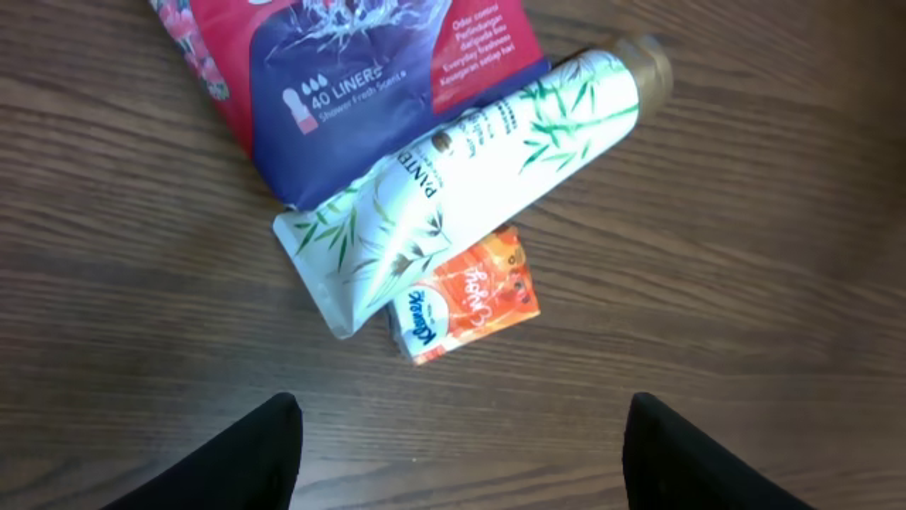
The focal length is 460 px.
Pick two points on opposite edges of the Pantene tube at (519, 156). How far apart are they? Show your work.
Actual size ≈ 20.7 cm
Edge pixels: (304, 281), (670, 70)
Size in pixels = √((670 - 304)² + (281 - 70)²) = 422 px
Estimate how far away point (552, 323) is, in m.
0.286
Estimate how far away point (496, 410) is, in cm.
28.1
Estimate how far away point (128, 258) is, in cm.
20.6
